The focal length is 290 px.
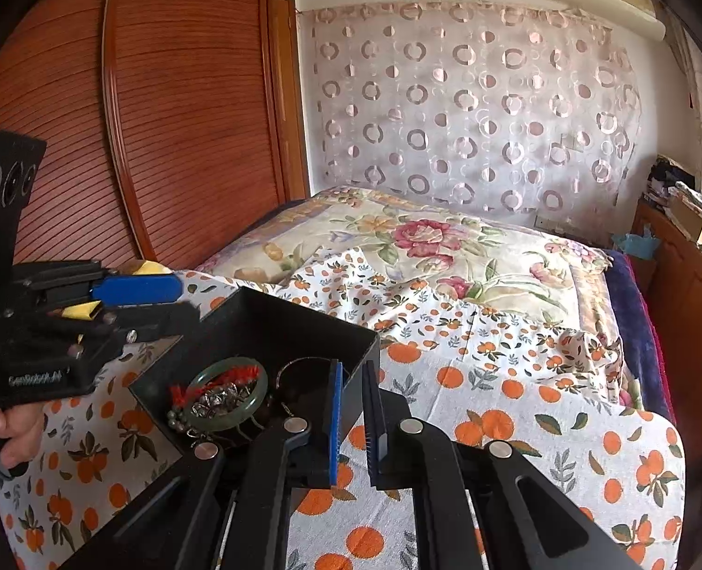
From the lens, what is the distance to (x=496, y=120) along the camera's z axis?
140.1 cm

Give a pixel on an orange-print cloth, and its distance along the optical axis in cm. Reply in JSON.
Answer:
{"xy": [585, 388], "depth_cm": 35.2}

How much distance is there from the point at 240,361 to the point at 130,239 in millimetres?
812

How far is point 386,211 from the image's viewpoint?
1.200 metres

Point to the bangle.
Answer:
[250,409]

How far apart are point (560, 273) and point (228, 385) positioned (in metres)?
0.993

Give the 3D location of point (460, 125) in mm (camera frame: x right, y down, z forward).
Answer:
(694, -1024, 1530)

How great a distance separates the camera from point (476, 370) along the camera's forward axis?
0.678 ft

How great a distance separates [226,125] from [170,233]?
45.6 centimetres

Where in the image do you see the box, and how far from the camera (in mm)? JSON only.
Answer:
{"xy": [278, 325], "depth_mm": 217}

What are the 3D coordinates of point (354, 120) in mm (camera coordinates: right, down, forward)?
(22, -1190, 1830)

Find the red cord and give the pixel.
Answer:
(233,374)

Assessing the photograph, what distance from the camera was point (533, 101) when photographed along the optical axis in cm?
120.0

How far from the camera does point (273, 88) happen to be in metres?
1.006

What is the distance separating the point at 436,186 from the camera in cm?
184.1

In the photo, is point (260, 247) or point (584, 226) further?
point (584, 226)

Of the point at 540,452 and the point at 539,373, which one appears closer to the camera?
the point at 540,452

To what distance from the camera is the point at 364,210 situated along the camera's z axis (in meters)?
1.189

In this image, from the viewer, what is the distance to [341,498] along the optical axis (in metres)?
0.137

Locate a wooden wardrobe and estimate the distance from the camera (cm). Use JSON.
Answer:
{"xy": [166, 139], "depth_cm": 69.1}

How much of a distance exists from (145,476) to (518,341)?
0.677 meters
